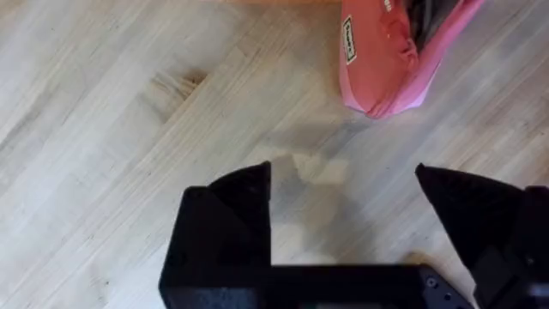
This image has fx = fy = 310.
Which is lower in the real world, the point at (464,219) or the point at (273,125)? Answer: The point at (273,125)
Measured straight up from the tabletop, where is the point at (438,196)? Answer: 6.1 in
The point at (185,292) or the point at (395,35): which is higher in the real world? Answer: The point at (185,292)
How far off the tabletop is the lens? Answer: 12.7 in
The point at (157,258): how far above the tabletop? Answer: 0.0 in
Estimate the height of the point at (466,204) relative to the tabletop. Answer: 6.7 in
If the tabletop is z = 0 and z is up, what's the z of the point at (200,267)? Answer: 9.0 in
